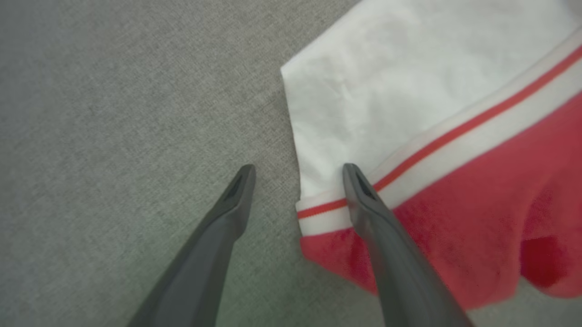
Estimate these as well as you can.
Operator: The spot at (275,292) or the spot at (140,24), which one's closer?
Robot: The spot at (275,292).
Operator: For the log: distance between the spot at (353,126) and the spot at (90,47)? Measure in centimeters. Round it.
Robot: Roughly 16 cm.
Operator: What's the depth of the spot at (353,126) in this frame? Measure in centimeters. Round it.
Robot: Roughly 11 cm.
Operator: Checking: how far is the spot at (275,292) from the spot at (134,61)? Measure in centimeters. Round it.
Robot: Roughly 14 cm.
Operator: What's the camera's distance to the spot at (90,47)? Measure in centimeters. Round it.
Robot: Roughly 12 cm.
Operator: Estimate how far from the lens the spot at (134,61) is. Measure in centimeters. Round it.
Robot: Roughly 12 cm.
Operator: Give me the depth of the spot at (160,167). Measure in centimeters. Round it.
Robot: Roughly 11 cm.
